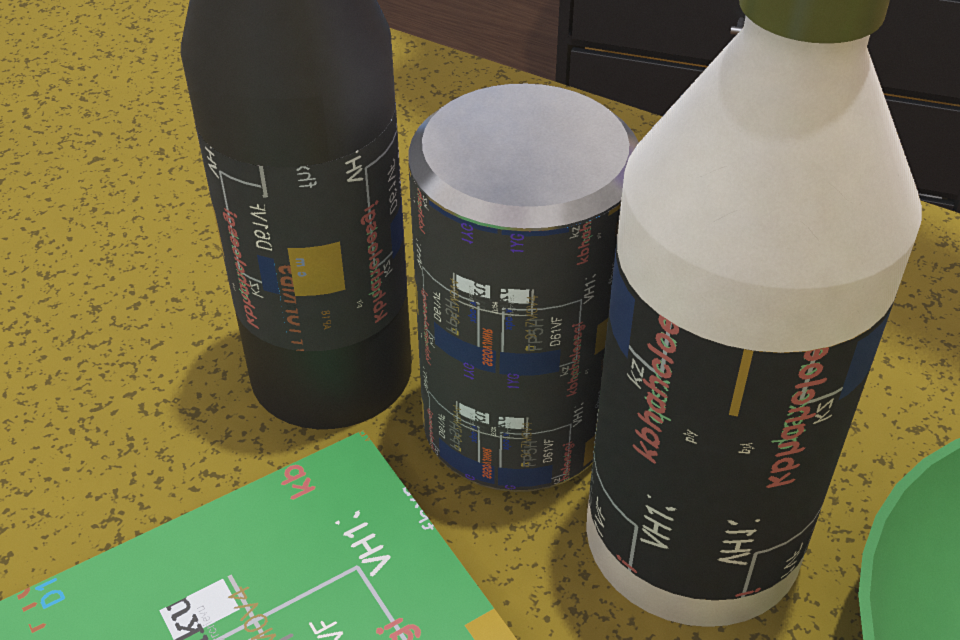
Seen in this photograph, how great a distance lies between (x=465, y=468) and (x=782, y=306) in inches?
6.05

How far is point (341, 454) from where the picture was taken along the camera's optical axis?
38.4 cm

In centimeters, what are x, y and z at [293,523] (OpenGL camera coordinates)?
(-5.9, -6.5, -36.4)

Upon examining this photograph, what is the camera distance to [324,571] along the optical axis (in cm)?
35.1

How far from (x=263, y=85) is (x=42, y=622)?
0.172m

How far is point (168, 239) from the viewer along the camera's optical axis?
1.564 ft

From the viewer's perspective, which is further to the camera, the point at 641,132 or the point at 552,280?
the point at 641,132

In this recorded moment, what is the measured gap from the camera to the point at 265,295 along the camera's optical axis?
36.1cm

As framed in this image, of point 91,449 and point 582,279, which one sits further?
point 91,449

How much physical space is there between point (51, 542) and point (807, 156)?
26.7 centimetres

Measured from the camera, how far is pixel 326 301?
36.0 cm

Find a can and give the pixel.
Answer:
[515,278]

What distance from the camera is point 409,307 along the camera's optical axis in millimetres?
447

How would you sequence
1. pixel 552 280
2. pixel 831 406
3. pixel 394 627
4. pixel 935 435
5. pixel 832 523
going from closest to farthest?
pixel 831 406 < pixel 552 280 < pixel 394 627 < pixel 832 523 < pixel 935 435

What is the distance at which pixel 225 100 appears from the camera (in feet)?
1.020

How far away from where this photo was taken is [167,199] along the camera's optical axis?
19.51 inches

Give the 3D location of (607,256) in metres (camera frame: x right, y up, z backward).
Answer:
(0.036, 0.018, -0.318)

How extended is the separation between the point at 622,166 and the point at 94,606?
203 mm
